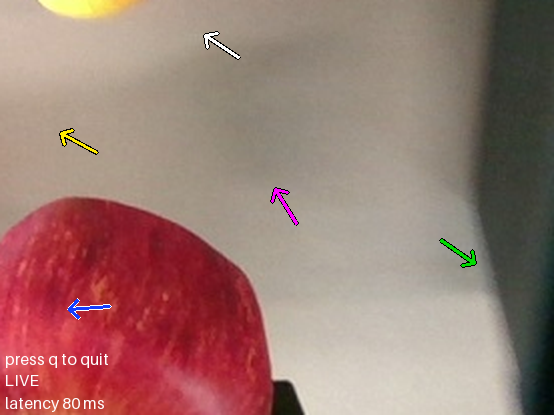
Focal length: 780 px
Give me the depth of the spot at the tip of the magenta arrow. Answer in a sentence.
The photo places the spot at the tip of the magenta arrow at a depth of 32.5 centimetres.
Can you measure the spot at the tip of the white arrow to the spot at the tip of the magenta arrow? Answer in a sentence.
A string stretched from the spot at the tip of the white arrow to the spot at the tip of the magenta arrow would measure 7.4 centimetres.
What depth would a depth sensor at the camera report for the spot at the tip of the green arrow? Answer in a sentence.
The camera's distance to the spot at the tip of the green arrow comes out to 35.1 centimetres.
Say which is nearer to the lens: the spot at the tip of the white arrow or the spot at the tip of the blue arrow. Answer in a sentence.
Comparing how far the spot at the tip of the white arrow and the spot at the tip of the blue arrow are from the camera, the nearer is the spot at the tip of the blue arrow.
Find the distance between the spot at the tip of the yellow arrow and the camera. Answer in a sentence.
Seen from the camera, the spot at the tip of the yellow arrow lies at a depth of 30.5 centimetres.
